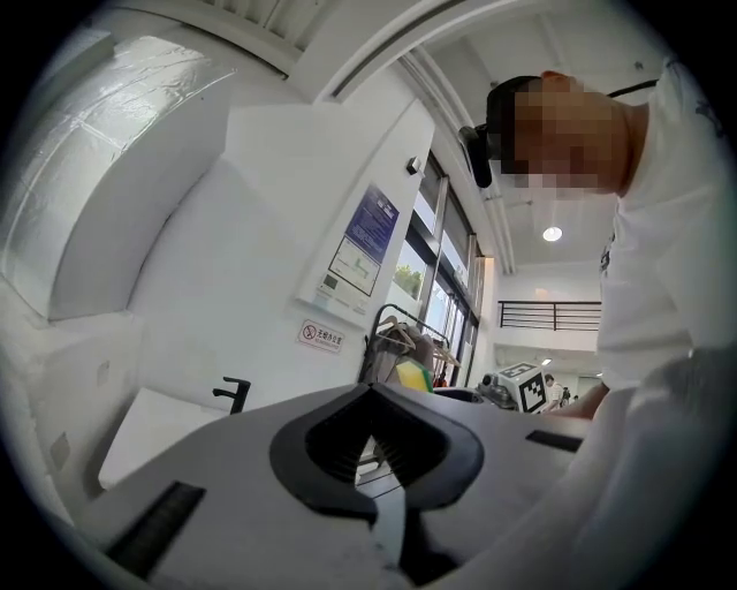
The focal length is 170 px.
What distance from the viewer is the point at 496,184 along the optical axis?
2638 mm

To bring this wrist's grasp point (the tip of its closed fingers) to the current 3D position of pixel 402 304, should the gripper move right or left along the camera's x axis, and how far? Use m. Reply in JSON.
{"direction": "right", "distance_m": 0.339}

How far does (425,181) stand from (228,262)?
2.88 metres

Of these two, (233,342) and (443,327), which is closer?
(233,342)

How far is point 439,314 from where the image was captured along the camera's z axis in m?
2.41

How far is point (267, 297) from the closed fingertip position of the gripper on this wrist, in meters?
0.71

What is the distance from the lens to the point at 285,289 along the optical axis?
723mm

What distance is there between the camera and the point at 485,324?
12.174 feet

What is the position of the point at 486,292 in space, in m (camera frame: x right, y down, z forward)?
(3.037, -0.095, 3.991)

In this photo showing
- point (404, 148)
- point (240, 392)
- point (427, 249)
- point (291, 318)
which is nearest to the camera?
point (240, 392)

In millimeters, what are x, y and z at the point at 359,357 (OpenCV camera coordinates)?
(-55, 369, 996)

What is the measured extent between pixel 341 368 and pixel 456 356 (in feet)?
9.24

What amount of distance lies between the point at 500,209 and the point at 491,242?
3.396 feet

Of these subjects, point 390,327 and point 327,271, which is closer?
point 327,271

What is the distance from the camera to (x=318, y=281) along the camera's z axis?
2.575 feet

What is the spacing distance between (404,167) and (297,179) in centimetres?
101.7

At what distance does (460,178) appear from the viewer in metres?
2.77

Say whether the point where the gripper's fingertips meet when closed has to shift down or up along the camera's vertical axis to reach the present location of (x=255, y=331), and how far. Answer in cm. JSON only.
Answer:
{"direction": "down", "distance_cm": 9.3}

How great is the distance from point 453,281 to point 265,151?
8.701 ft

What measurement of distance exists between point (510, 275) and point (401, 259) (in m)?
4.97

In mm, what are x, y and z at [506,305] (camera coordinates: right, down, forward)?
(4040, 300, 4340)

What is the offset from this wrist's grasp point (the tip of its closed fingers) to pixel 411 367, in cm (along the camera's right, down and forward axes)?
(5.8, 5.7, 14.4)

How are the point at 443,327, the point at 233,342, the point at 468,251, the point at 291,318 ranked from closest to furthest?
the point at 233,342 < the point at 291,318 < the point at 443,327 < the point at 468,251

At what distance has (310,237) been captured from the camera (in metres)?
0.80

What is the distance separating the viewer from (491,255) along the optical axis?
4.29m

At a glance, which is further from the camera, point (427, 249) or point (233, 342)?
point (427, 249)

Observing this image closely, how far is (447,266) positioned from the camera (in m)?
2.38
